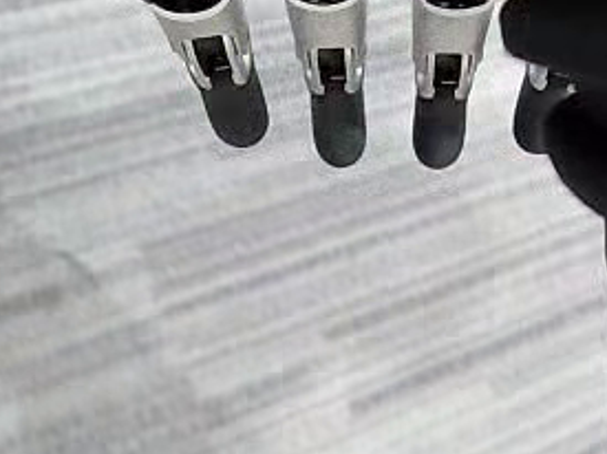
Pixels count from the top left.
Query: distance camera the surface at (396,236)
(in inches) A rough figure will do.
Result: About 24in.
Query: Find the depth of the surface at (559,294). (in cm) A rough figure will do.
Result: I'd say 63cm.
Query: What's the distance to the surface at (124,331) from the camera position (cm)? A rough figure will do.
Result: The camera is 56cm from the surface at (124,331).
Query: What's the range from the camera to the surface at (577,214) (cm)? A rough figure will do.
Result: The surface at (577,214) sits about 65cm away.
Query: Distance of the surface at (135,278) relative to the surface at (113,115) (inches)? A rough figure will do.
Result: Around 5in.
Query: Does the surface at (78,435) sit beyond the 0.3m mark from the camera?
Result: Yep
